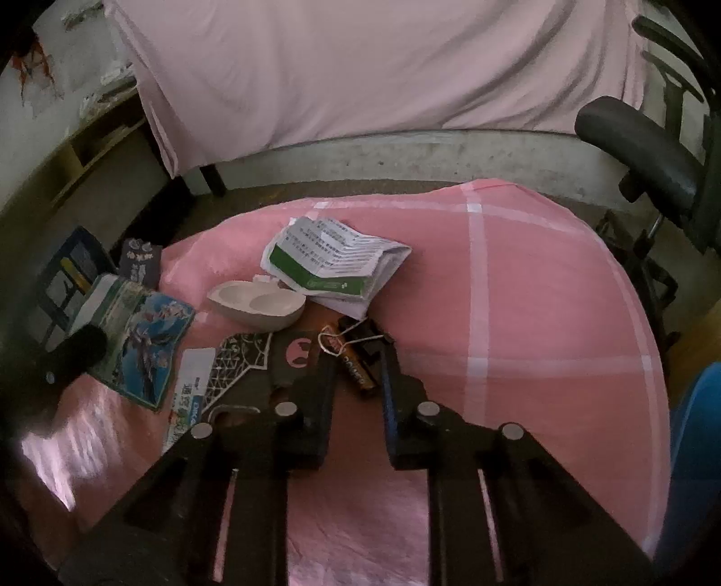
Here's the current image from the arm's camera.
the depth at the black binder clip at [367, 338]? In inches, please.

4.7 in

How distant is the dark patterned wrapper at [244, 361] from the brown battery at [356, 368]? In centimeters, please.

5.4 cm

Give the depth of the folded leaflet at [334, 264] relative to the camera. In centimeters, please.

14.2 cm

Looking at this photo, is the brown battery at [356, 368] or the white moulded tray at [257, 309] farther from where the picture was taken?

the white moulded tray

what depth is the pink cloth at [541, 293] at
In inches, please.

4.6 in

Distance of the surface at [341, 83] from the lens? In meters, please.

0.705 m

